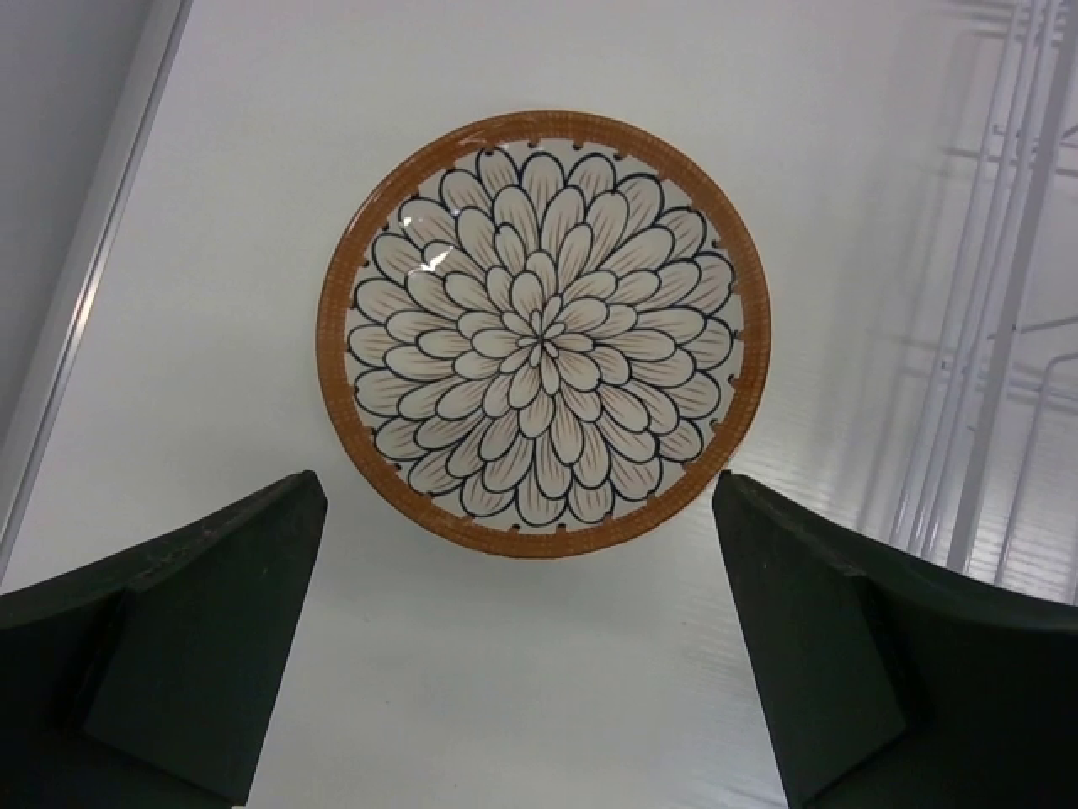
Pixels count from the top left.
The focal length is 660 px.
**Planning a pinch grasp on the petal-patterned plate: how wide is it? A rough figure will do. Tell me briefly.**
About 20 centimeters across.

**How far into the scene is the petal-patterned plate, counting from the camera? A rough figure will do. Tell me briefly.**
32 centimeters, roughly.

